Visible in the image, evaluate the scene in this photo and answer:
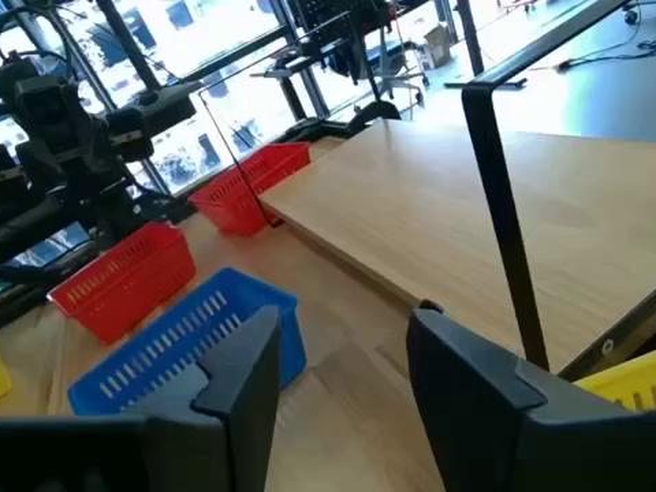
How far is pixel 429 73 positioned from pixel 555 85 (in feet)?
3.540

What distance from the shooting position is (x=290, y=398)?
304 mm

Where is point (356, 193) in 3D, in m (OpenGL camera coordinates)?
(0.027, 0.052, -0.436)

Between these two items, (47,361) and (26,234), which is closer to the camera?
(47,361)

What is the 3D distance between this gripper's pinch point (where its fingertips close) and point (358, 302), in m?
0.257

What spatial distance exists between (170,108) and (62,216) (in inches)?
14.11

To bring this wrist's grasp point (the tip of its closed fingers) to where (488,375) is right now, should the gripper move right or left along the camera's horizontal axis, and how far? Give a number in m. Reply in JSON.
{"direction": "right", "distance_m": 0.021}

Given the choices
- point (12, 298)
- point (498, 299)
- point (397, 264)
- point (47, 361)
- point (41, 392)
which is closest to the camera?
point (498, 299)

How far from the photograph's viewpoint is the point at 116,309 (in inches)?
18.56

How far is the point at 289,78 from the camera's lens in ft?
8.608

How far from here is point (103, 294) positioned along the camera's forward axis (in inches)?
18.12

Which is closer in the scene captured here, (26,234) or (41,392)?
(41,392)

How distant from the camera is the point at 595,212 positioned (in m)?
0.285

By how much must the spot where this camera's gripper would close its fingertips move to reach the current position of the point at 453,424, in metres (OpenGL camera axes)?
(0.018, -0.013, 0.028)

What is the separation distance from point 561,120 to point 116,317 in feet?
8.562

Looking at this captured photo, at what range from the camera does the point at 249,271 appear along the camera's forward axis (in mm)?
480

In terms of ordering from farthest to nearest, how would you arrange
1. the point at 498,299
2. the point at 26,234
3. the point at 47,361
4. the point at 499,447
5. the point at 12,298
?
the point at 26,234, the point at 12,298, the point at 47,361, the point at 498,299, the point at 499,447

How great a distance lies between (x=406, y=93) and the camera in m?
3.616

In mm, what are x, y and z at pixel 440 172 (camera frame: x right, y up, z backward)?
(101, 66, -406)

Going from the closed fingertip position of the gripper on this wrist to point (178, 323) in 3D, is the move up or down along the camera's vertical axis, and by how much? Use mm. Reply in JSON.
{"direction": "down", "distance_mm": 44}

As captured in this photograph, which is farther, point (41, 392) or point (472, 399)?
point (41, 392)

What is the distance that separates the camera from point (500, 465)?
6.7 centimetres

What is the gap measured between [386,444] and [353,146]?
1.261 ft

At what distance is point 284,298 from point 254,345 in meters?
0.222

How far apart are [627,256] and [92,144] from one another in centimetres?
52.8

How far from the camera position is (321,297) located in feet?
1.275

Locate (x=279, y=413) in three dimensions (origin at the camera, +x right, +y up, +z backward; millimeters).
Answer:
(-33, -113, -296)
